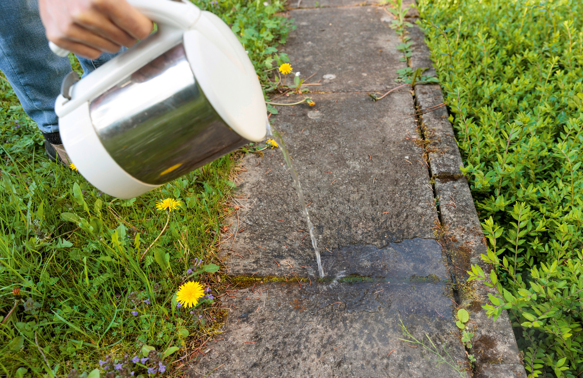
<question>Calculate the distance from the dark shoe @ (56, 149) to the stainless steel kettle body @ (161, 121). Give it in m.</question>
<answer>roughly 0.530 m</answer>
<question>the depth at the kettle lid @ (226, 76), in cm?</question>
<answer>The depth is 49.4 cm.</answer>
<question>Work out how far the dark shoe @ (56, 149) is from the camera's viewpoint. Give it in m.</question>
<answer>It's 0.921 m away.</answer>
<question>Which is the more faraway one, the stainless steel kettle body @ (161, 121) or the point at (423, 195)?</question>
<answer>The more distant is the point at (423, 195).</answer>
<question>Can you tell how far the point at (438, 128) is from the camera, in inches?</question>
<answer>The camera is 40.0 in from the point at (438, 128).</answer>
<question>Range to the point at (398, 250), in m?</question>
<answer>About 0.791 m.</answer>
